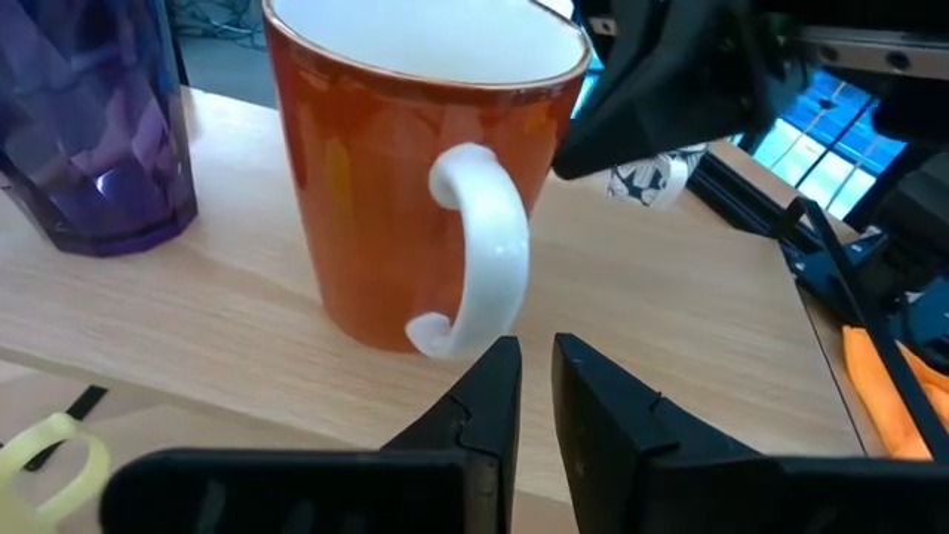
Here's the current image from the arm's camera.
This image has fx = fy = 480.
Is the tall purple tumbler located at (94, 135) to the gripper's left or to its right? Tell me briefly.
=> Left, as far as I can tell.
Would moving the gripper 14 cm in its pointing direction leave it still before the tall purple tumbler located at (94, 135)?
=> no
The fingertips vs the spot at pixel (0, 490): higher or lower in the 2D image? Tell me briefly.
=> The fingertips are higher in the 2D image.
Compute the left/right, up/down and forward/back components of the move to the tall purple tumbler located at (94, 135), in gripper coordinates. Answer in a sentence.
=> Move the gripper 14.9 cm left, 4.3 cm up and 8.0 cm forward.
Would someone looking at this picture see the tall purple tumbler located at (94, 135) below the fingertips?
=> No.
